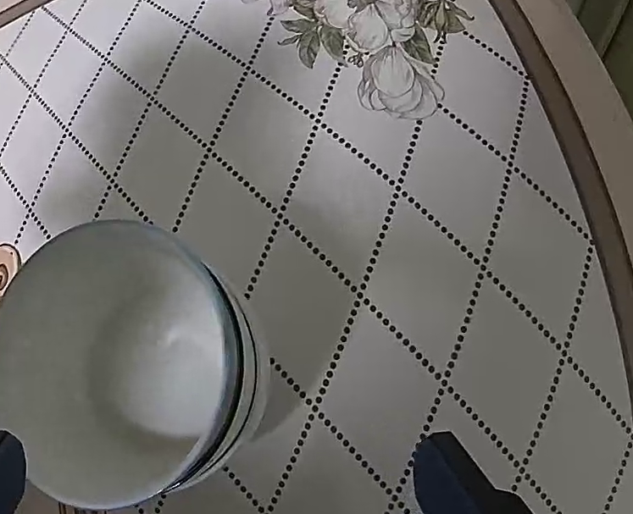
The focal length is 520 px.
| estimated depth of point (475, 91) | 11.6 inches |
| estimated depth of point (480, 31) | 12.0 inches |
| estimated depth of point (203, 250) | 11.5 inches |
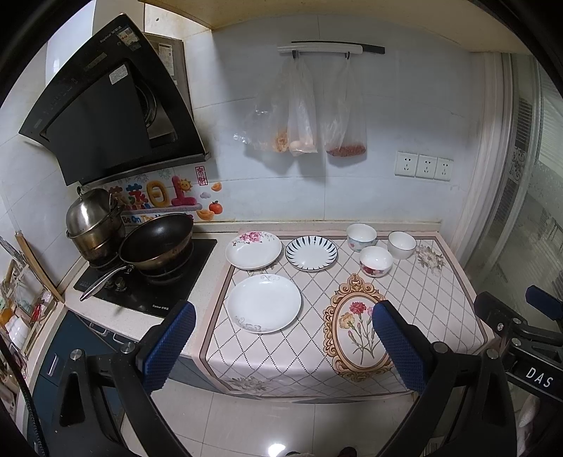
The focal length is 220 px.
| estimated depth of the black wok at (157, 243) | 30.5 inches |
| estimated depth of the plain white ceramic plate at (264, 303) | 24.1 inches |
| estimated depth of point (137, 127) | 17.7 inches |
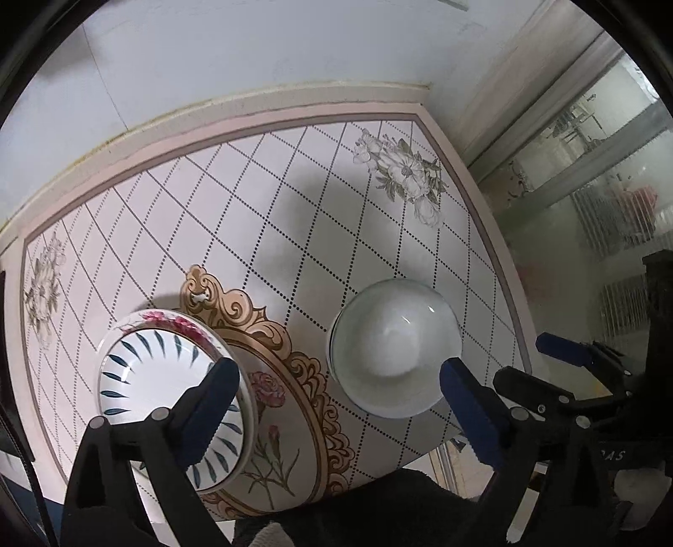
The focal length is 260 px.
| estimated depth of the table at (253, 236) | 11.6 inches |
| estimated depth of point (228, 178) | 12.0 inches |
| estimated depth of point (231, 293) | 10.8 inches |
